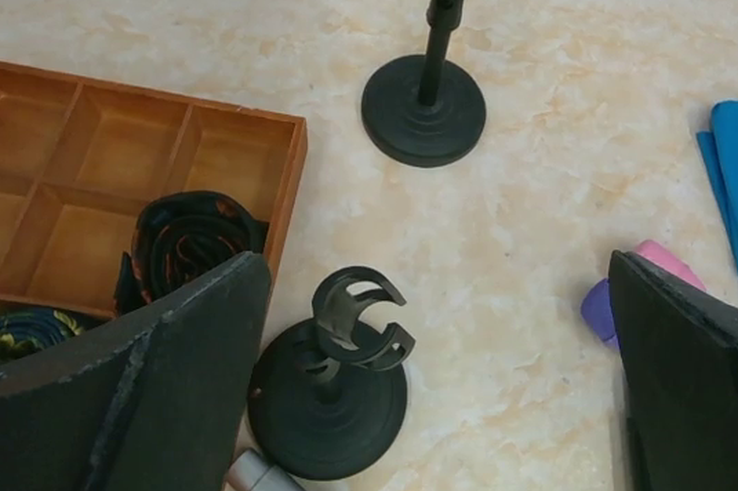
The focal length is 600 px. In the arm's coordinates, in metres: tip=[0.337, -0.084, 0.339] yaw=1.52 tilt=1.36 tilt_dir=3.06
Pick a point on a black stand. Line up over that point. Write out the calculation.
Black stand: pixel (327, 352)
Spot straight below the gripper: (372, 415)
Gap right in the image ≈ -0.029 m
Gap up in the image ≈ 0.004 m
Image right, in the arm's axes = (cos(yaw), sin(yaw)) = (cos(1.52), sin(1.52)) = (0.051, 0.999)
Image up, in the arm's axes = (-sin(yaw), cos(yaw)) = (-0.999, 0.051)
Move = gap right × image right + gap up × image up = -0.029 × (0.051, 0.999) + 0.004 × (-0.999, 0.051) = (-0.005, -0.029) m
New position = tip + move = (0.337, -0.084) + (-0.005, -0.029) = (0.332, -0.113) m
Distance to move = √((-0.005)² + (-0.029)²) = 0.029 m
Lined up before moving (within 0.02 m)? 0.029 ≥ 0.02, so no
